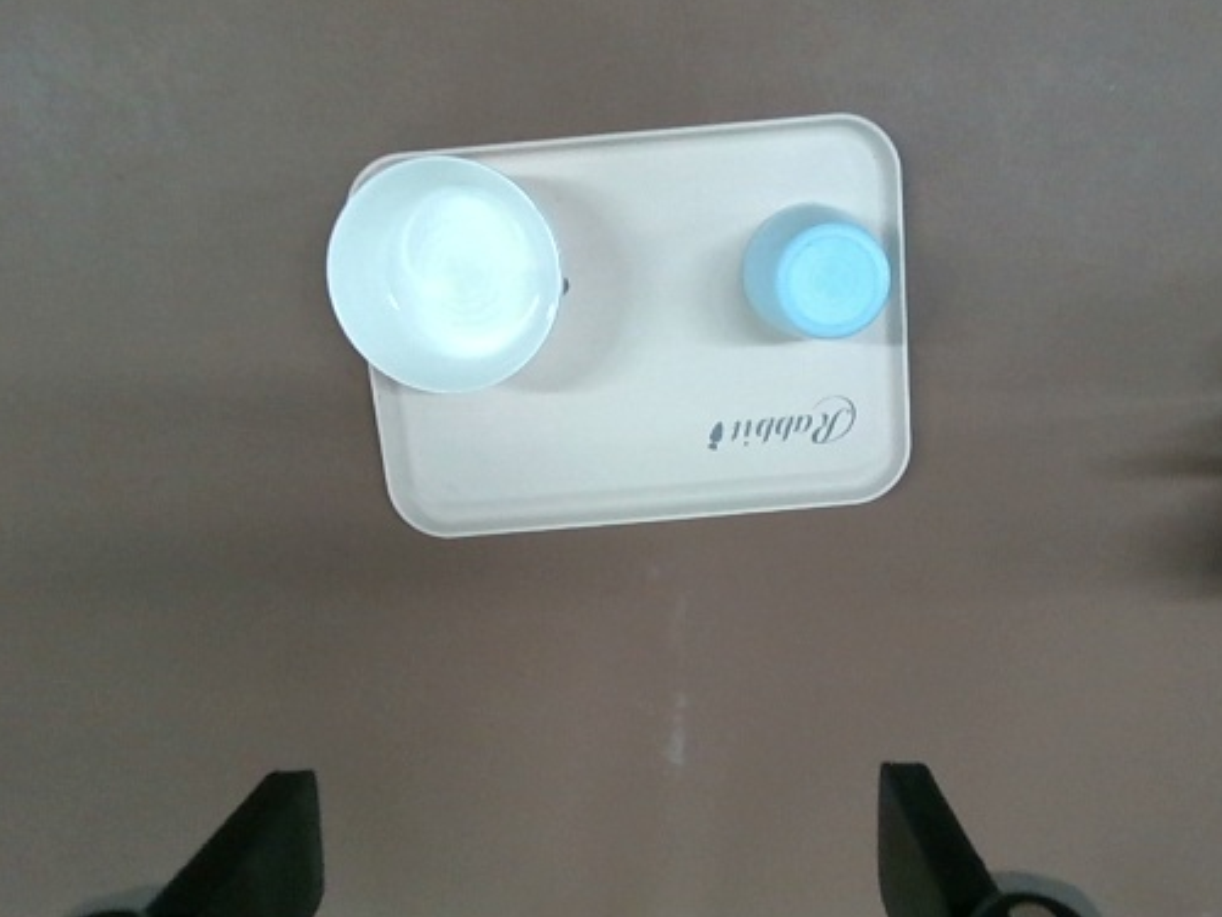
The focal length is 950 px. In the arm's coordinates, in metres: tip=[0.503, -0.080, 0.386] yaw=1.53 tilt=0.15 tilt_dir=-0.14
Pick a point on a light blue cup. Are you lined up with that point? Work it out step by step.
Light blue cup: pixel (815, 274)
Spot straight below the gripper: (655, 374)
Offset right in the image ~ 0.078 m
Offset up in the image ~ 0.063 m
Image right, in the arm's axes = (cos(yaw), sin(yaw)) = (cos(1.53), sin(1.53)) = (0.041, 0.999)
Image up, in the arm's axes = (-sin(yaw), cos(yaw)) = (-0.999, 0.041)
Move = offset right * image right + offset up * image up = 0.078 * (0.041, 0.999) + 0.063 * (-0.999, 0.041) = (-0.060, 0.081) m
Target = tip + move = (0.503, -0.080) + (-0.060, 0.081) = (0.443, 0.001) m
Length of the move = sqrt((-0.060)**2 + 0.081**2) = 0.101 m
Lined up (within 0.02 m)? 0.101 >= 0.02, so no
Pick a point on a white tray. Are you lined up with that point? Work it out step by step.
White tray: pixel (664, 408)
Spot straight below the gripper: (655, 374)
Offset right in the image ~ 0.005 m
Offset up in the image ~ -0.020 m
Image right, in the arm's axes = (cos(yaw), sin(yaw)) = (cos(1.53), sin(1.53)) = (0.041, 0.999)
Image up, in the arm's axes = (-sin(yaw), cos(yaw)) = (-0.999, 0.041)
Move = offset right * image right + offset up * image up = 0.005 * (0.041, 0.999) + (-0.020) * (-0.999, 0.041) = (0.020, 0.004) m
Target = tip + move = (0.503, -0.080) + (0.020, 0.004) = (0.523, -0.076) m
Length of the move = sqrt(0.020**2 + 0.004**2) = 0.02040 m
Lined up (within 0.02 m)? 0.02040 >= 0.02, so no
